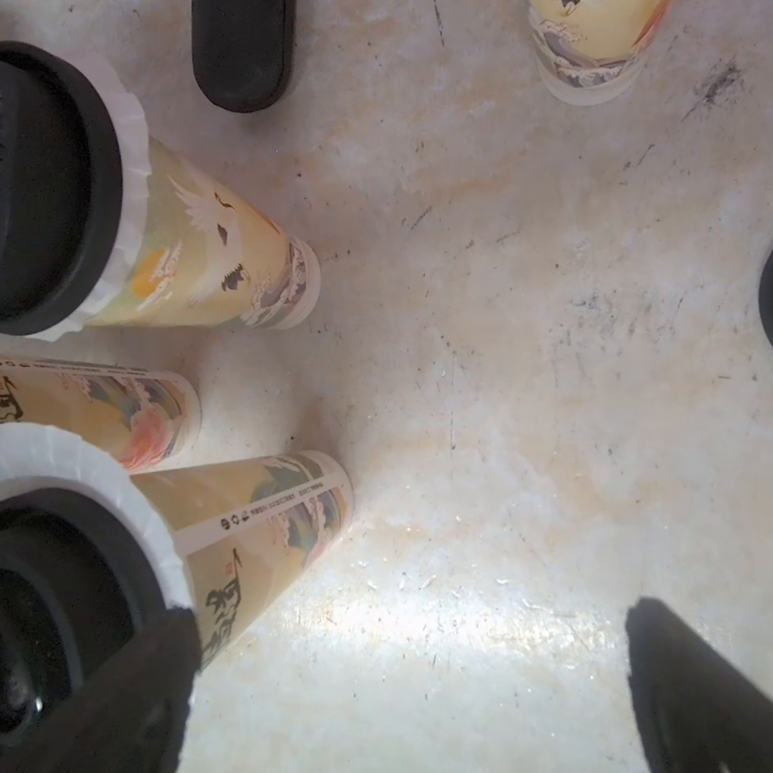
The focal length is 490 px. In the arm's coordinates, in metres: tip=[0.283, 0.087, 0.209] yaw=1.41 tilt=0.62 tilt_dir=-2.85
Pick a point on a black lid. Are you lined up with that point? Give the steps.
Black lid: at (2, 161)
Spot straight below the gripper: (513, 490)
Error right in the picture: about -0.140 m
Error up in the picture: about 0.116 m
Picture right, in the arm's axes = (cos(yaw), sin(yaw)) = (cos(1.41), sin(1.41)) = (0.160, 0.987)
Picture up, in the arm's axes = (-sin(yaw), cos(yaw)) = (-0.987, 0.160)
Move = error right * picture right + error up * picture up = -0.140 * (0.160, 0.987) + 0.116 * (-0.987, 0.160) = (-0.137, -0.120) m
Target = tip + move = (0.283, 0.087) + (-0.137, -0.120) = (0.146, -0.033) m
Length of the move = sqrt((-0.137)^2 + (-0.120)^2) = 0.182 m
Lined up (within 0.02 m)? 0.182 >= 0.02, so no
